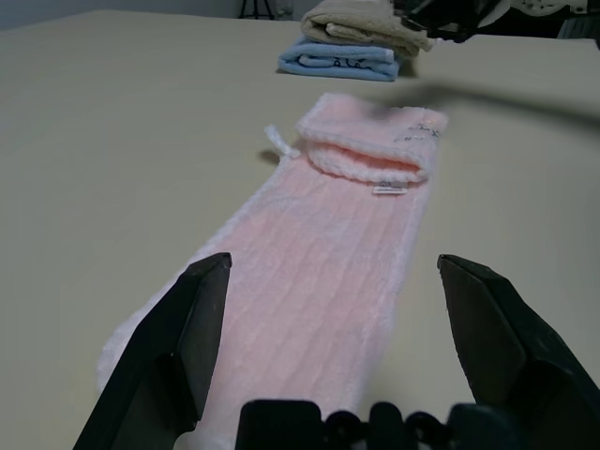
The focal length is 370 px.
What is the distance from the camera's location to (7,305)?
219 mm

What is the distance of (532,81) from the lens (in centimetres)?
49.5

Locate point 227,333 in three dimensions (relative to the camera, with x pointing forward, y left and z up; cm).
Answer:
(19.0, 3.8, -5.2)

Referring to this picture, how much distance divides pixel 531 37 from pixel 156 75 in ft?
2.154

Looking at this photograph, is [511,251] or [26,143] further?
[26,143]

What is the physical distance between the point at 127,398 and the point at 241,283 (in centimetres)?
14.9

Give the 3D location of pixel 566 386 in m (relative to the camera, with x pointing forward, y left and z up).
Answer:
(0.069, -0.050, -0.029)

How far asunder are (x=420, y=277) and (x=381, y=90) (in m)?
0.333

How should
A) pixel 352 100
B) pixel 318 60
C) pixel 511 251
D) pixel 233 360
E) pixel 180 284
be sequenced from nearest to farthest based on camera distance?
pixel 180 284 < pixel 233 360 < pixel 511 251 < pixel 352 100 < pixel 318 60

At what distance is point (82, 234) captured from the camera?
0.268 m

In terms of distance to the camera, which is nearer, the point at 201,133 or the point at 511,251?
the point at 511,251

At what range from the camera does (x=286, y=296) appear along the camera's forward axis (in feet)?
0.675

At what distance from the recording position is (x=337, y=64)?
1.698 feet

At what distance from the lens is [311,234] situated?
0.246 meters

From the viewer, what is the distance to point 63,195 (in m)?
0.308

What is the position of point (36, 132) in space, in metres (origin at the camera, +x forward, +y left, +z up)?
(0.406, 0.294, 0.111)

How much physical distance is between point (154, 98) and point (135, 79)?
0.099m

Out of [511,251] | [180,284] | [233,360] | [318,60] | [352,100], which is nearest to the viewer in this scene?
[180,284]

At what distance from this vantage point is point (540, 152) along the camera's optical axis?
346mm

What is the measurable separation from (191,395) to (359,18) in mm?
518

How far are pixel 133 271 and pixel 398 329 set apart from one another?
0.168 meters

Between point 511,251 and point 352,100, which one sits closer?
point 511,251

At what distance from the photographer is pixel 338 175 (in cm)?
30.4
